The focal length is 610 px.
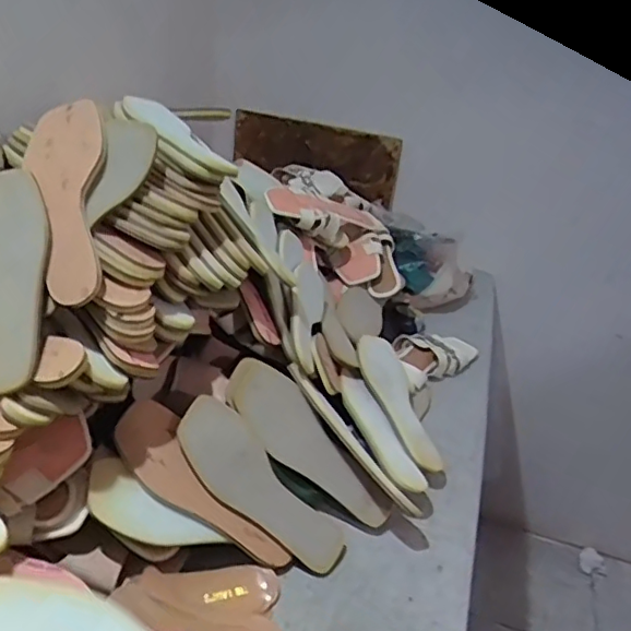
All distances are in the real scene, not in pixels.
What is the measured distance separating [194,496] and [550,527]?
49.82 inches

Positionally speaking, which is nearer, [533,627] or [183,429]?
[183,429]

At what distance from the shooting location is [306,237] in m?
1.009

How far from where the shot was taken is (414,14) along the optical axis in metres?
0.755

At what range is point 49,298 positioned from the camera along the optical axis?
0.586 metres

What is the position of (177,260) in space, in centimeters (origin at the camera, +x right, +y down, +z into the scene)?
(-15.0, -6.0, 66.6)

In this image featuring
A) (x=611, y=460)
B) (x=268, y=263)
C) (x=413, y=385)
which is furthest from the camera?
(x=611, y=460)

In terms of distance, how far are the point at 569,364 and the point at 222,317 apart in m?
0.655

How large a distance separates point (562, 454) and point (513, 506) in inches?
10.80

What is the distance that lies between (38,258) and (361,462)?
420mm

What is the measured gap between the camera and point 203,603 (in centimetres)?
64.0

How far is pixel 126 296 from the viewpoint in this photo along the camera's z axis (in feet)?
2.021

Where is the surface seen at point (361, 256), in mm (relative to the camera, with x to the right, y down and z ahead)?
(78, -101, 1038)

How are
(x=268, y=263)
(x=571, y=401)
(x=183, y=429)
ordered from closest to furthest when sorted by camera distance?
(x=183, y=429) < (x=268, y=263) < (x=571, y=401)

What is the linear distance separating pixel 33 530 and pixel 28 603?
0.287 meters

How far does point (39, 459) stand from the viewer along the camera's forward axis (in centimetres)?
60.4

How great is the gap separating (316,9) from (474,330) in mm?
623

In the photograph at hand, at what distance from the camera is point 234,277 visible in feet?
2.299

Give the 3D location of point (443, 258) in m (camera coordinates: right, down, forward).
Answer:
(0.234, -0.105, 1.119)

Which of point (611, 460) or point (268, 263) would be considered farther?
point (611, 460)

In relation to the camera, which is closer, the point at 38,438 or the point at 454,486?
the point at 38,438

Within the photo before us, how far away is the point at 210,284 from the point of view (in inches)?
26.43

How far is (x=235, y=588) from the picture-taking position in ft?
2.161
